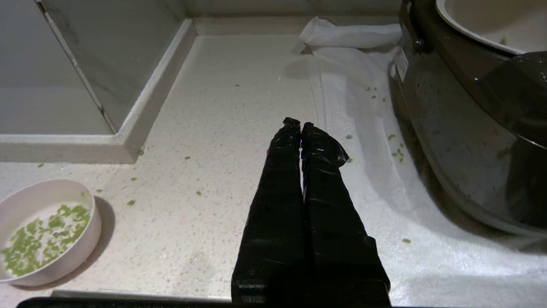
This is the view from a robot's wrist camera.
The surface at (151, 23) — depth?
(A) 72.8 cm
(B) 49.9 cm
B
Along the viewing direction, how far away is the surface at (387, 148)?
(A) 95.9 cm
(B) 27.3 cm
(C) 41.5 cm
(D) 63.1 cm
C
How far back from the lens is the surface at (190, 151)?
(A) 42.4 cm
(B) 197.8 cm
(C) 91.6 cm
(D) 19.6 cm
A
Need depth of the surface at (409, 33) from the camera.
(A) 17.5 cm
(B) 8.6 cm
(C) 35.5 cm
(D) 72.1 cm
C
